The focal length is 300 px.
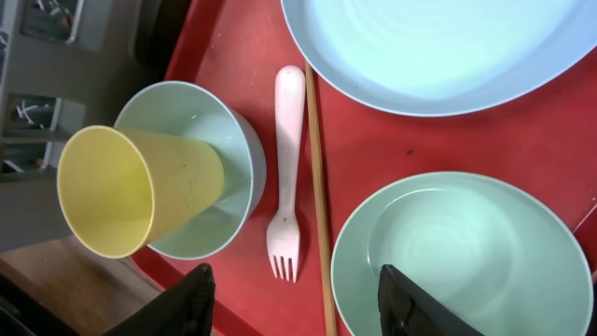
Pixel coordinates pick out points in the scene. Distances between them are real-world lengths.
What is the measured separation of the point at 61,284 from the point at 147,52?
28.1 cm

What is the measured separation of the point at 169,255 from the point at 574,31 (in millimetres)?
267

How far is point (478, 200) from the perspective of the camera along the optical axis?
17.7 centimetres

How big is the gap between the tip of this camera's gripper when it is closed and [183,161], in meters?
0.120

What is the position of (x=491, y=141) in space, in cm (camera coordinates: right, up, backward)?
(11.7, 1.6, -18.0)

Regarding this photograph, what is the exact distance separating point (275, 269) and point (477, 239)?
141mm

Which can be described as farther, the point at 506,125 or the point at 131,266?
the point at 131,266

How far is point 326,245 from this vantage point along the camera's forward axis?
0.217m

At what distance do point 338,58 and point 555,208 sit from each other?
15.7 cm

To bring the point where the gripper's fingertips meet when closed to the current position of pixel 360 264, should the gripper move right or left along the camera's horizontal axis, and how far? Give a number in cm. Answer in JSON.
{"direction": "right", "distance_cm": 4.4}

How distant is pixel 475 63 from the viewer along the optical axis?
175 millimetres

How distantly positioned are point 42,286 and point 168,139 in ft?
1.001

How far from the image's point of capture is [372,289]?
20.3cm

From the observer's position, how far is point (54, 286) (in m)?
0.338

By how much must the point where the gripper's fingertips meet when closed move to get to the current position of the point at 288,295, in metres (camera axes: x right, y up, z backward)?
(-0.005, -0.065, -0.142)

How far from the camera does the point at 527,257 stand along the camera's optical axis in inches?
6.41

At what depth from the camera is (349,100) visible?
8.06 inches

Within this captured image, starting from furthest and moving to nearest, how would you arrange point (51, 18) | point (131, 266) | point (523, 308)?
point (131, 266) → point (51, 18) → point (523, 308)

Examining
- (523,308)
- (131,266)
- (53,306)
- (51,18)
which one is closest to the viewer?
(523,308)

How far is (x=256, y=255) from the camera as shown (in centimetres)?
24.2

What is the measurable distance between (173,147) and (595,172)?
0.242 metres

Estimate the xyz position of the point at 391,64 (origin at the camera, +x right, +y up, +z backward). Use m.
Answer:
(0.060, 0.065, -0.190)

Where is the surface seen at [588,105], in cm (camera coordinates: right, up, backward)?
(15.9, 3.4, -16.4)

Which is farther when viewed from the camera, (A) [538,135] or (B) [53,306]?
(B) [53,306]

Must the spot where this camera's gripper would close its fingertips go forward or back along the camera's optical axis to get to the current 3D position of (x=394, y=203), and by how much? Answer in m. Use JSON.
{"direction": "forward", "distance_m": 0.100}

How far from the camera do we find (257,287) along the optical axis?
245mm

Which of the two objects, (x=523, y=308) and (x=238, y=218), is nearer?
(x=523, y=308)
